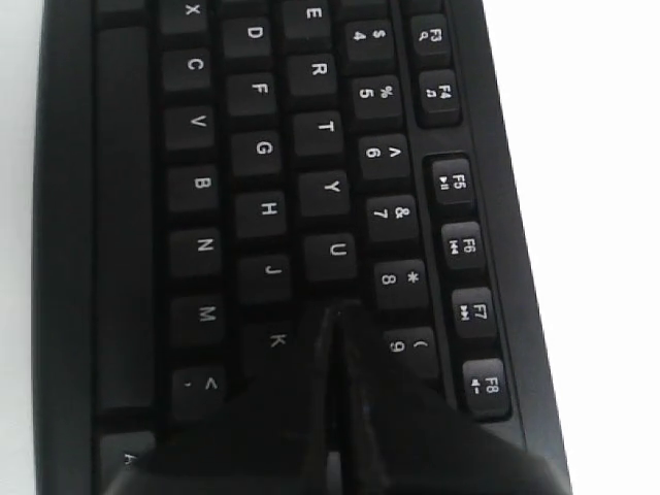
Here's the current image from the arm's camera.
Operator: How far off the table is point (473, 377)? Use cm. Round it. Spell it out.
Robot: Two centimetres.
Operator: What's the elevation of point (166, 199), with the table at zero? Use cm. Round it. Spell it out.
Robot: Two centimetres.
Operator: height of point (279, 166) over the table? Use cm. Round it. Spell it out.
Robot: Two centimetres.
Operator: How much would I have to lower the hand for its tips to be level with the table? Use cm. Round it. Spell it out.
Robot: Four centimetres.
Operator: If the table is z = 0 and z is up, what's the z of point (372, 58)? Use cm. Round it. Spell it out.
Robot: Two centimetres.
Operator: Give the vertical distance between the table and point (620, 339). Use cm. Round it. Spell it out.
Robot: Zero centimetres.
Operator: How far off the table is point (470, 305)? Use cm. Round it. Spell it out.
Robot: Two centimetres.
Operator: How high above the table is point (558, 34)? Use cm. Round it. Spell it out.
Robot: Zero centimetres.
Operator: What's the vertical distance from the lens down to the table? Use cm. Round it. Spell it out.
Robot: Sixteen centimetres.
